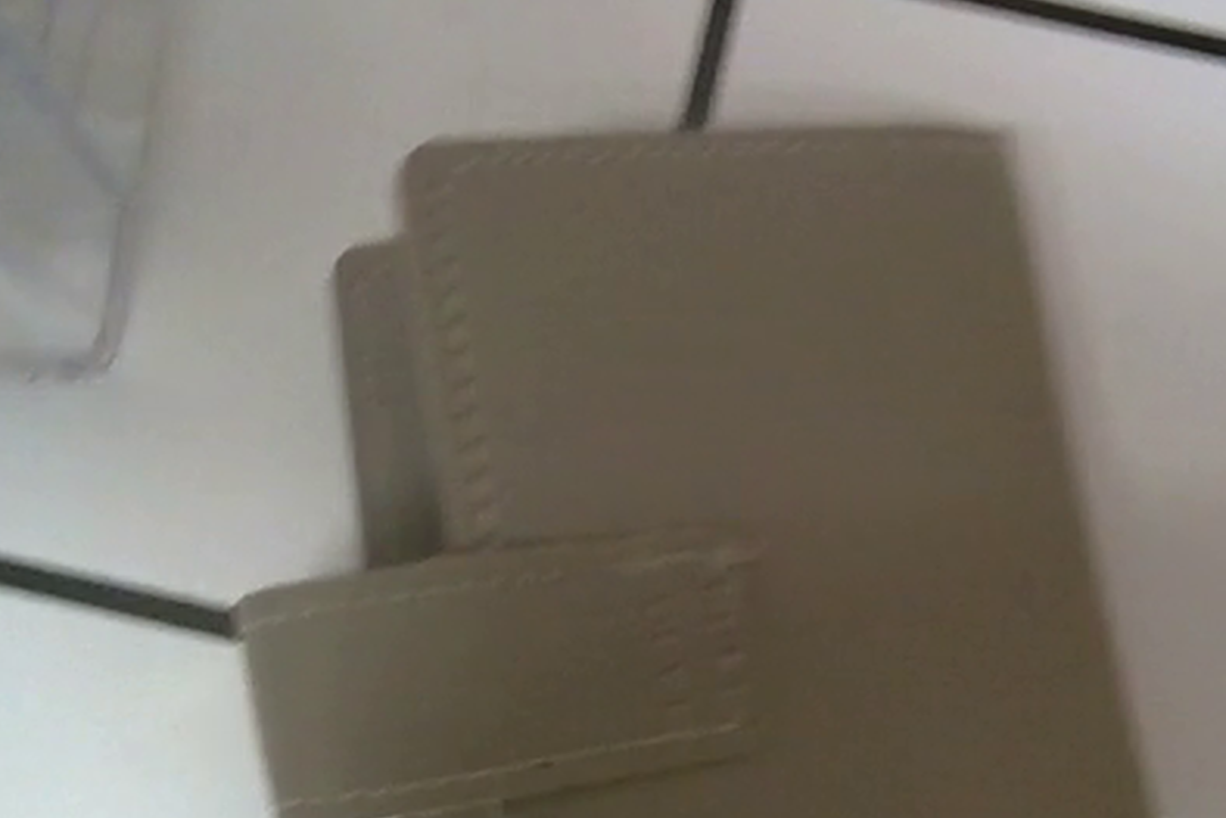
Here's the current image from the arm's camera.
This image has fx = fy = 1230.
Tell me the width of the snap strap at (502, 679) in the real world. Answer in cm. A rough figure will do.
2
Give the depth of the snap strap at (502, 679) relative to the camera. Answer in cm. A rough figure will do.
11
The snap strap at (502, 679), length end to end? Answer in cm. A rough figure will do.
5
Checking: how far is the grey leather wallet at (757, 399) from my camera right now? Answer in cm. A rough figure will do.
13
